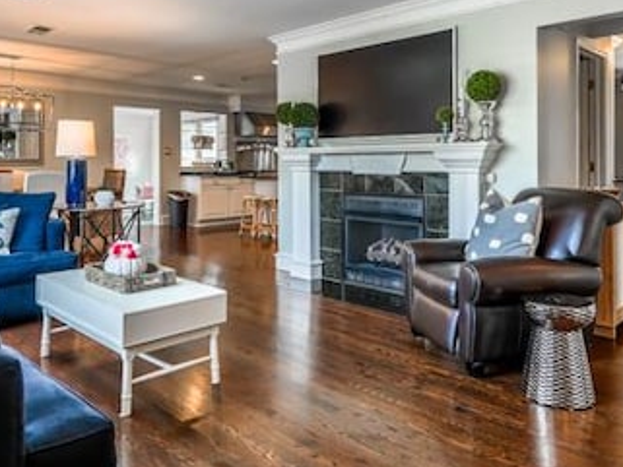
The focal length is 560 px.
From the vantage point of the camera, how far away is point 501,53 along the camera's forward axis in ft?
13.0

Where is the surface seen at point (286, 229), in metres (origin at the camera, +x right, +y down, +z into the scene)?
(-0.25, -0.06, 5.64)

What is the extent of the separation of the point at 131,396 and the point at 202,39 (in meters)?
4.05

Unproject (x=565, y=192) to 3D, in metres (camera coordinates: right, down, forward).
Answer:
(1.56, -0.26, 3.45)

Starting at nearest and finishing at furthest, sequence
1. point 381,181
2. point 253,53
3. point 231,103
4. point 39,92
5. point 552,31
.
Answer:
point 552,31
point 381,181
point 253,53
point 39,92
point 231,103

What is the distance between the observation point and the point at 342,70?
194 inches

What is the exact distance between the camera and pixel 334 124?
16.6ft

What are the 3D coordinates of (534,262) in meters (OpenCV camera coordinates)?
(1.20, 0.14, 3.06)

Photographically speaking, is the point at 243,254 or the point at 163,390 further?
the point at 243,254

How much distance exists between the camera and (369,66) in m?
4.70

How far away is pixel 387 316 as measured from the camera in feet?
14.0

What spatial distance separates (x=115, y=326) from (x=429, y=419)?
4.76 ft

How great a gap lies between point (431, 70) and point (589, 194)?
5.15 feet

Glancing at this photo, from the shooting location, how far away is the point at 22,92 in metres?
7.84

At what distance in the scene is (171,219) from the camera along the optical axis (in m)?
9.50

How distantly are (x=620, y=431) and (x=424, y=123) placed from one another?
2.62 m

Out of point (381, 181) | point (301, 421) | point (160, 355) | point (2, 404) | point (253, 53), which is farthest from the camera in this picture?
point (253, 53)

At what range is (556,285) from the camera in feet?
9.72

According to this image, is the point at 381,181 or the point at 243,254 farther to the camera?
the point at 243,254

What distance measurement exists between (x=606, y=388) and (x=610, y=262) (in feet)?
3.61

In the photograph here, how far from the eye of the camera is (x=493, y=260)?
9.99ft

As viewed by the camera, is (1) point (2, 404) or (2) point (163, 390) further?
(2) point (163, 390)

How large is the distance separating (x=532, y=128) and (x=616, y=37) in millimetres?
1971
